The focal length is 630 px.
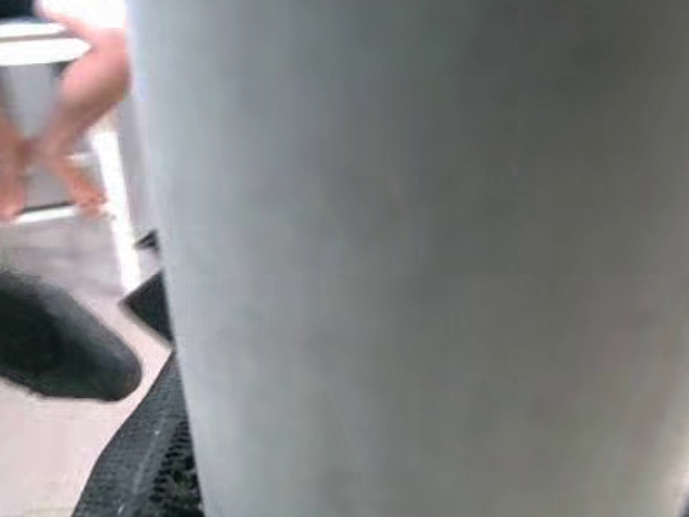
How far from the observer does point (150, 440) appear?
0.065 m

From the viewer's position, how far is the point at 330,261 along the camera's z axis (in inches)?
1.81

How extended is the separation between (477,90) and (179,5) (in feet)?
0.071

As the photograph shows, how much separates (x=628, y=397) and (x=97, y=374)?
14.7 cm

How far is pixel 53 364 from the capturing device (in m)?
0.171

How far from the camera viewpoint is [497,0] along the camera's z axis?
37 mm

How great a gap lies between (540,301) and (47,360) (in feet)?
0.536

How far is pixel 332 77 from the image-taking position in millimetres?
40

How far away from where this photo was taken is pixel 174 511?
0.200ft

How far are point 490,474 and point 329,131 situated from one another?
32 millimetres

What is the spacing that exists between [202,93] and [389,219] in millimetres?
16

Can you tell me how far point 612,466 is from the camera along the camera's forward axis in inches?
2.10

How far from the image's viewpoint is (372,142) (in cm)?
4.1

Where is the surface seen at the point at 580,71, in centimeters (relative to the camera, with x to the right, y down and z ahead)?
(1.5, -1.2, 3.9)

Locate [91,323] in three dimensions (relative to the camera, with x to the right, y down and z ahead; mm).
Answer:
(-74, 19, 177)

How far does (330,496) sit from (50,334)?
14.4 centimetres

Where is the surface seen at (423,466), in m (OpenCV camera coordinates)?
(0.007, 0.018, 0.053)

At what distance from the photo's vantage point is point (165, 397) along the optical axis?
2.81 inches
